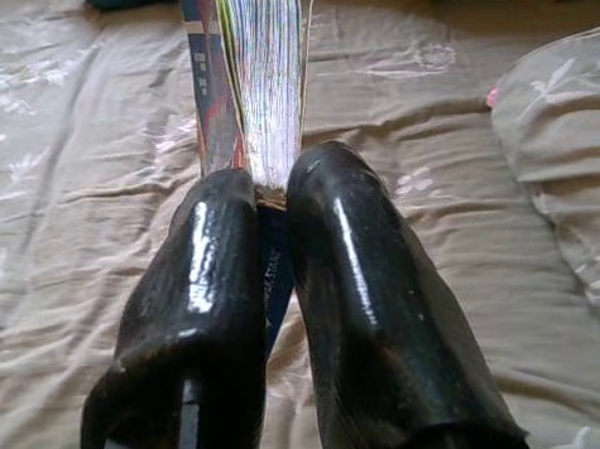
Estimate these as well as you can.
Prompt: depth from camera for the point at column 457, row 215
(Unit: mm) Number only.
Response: 498

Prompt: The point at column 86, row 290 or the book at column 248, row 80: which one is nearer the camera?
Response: book at column 248, row 80

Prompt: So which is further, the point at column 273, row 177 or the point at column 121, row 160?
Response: point at column 121, row 160

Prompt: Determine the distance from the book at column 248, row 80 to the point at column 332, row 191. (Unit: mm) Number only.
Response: 56

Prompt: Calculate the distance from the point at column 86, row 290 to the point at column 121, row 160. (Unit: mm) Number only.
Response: 192

